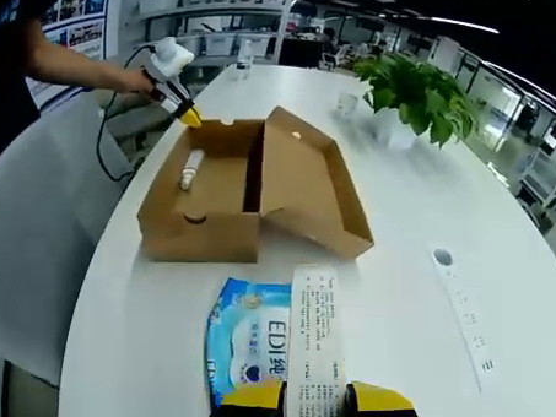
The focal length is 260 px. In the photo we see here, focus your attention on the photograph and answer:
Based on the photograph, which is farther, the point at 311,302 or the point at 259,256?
the point at 259,256

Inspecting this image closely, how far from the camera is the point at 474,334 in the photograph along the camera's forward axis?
0.279 metres

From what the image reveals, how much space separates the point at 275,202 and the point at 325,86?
1133 millimetres

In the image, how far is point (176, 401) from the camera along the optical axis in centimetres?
20.3

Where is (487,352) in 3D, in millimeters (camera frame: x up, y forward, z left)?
(-207, 253, -320)

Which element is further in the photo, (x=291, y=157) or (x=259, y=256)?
(x=291, y=157)

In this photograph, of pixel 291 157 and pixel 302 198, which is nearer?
pixel 302 198

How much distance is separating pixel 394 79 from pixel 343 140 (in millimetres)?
231

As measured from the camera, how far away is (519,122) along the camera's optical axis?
350.4cm

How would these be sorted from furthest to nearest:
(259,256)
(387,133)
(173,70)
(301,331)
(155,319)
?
(387,133)
(173,70)
(259,256)
(155,319)
(301,331)

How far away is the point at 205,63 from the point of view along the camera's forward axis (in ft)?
6.852

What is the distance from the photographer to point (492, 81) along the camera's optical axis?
3.840m

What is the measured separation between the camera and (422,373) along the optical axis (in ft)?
0.782

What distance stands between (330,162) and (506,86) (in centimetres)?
623.7

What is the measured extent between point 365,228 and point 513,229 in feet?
1.872

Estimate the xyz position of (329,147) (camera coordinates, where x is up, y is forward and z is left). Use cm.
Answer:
(13.6, 55.3, -10.8)

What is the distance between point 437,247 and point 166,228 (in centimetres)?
45.5

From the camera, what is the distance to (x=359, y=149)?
67.5 cm

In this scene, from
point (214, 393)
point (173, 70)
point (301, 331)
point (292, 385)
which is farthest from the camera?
point (173, 70)

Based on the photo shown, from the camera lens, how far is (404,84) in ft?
1.873

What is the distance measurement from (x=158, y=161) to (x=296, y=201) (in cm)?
36.2

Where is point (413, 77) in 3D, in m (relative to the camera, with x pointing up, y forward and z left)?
(0.361, 0.550, -0.325)

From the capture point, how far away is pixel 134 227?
1.268 feet
